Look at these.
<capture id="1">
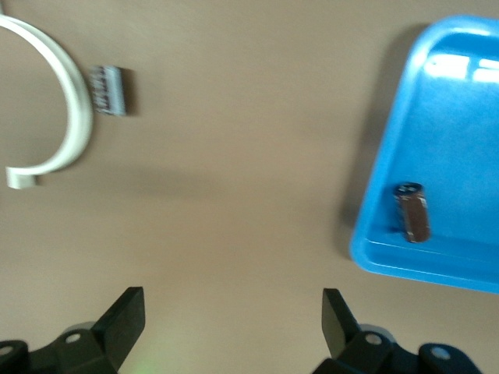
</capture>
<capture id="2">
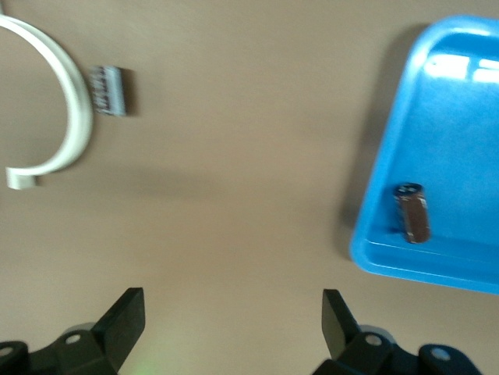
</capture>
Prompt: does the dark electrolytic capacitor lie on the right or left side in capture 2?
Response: right

